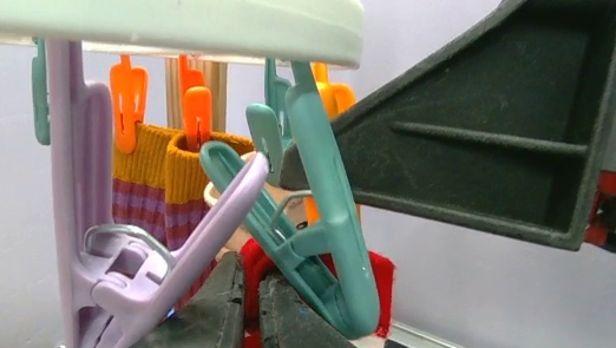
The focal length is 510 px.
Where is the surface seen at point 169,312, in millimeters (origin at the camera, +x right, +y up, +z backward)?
(-24, -24, -87)

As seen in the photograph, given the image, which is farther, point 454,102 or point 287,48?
point 454,102

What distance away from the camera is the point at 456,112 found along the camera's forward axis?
0.477 feet

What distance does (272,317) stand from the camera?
0.094 metres

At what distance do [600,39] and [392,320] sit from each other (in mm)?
663

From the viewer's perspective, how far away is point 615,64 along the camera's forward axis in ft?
0.410

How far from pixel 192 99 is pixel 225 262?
0.193 meters

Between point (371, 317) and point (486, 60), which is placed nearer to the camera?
point (371, 317)

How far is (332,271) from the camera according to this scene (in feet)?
0.423

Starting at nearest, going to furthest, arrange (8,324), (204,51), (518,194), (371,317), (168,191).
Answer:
(204,51)
(371,317)
(518,194)
(168,191)
(8,324)

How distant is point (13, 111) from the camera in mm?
547

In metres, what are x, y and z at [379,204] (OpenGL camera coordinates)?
(0.020, -0.009, -0.148)

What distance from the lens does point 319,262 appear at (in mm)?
128

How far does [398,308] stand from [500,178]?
2.090 ft

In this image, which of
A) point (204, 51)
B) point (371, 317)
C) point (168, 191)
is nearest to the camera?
point (204, 51)

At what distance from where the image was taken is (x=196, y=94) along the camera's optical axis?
0.305 m

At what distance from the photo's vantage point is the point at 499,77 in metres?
0.143

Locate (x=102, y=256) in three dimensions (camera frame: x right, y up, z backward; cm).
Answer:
(-3.7, -1.5, -8.8)

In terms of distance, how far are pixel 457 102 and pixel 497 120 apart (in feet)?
0.038

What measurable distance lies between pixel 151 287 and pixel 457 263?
633mm

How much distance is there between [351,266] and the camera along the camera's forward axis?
0.387 feet

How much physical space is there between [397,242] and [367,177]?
1.890 ft
